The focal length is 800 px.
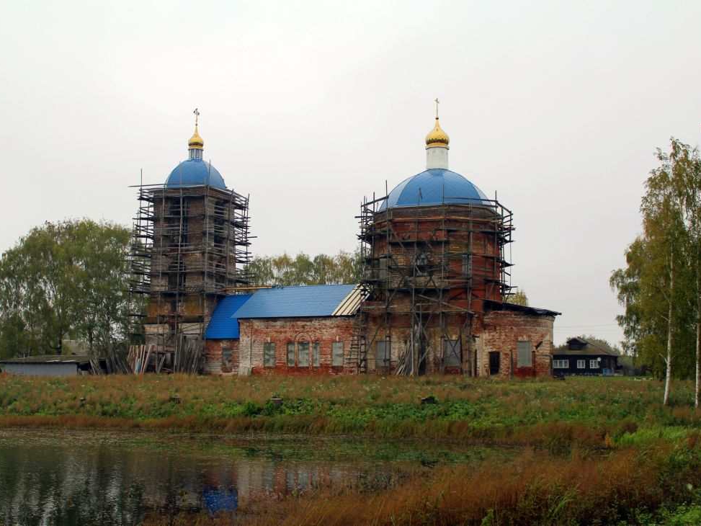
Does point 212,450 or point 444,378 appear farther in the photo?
point 444,378

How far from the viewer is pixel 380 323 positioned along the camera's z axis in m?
39.7

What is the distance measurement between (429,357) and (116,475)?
73.7 feet

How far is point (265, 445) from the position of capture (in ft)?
73.6

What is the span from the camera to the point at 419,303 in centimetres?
3855

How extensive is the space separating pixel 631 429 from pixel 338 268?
136ft

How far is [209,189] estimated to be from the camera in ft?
152

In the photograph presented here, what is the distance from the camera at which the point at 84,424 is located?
26.8 m

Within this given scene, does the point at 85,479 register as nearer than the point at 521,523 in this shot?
No

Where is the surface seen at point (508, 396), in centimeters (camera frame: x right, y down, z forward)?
(550, 464, 2766)

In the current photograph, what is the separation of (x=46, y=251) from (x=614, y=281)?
36974 millimetres

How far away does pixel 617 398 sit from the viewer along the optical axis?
27.1 metres

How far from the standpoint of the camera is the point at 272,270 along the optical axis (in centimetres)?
6634

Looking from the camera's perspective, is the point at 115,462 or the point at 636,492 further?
the point at 115,462

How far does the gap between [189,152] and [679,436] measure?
36.2m

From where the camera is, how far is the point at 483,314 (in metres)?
38.1

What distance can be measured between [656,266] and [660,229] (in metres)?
1.24

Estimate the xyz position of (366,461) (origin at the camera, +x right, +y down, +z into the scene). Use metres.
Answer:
(0.38, 4.77, 19.15)

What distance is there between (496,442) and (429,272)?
17.1 m

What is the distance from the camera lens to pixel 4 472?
58.7 ft

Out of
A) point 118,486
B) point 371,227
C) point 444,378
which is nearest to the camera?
point 118,486

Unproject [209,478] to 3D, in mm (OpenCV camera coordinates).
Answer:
(-3036, 4639, 17154)

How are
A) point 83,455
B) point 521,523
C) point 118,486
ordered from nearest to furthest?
point 521,523 → point 118,486 → point 83,455
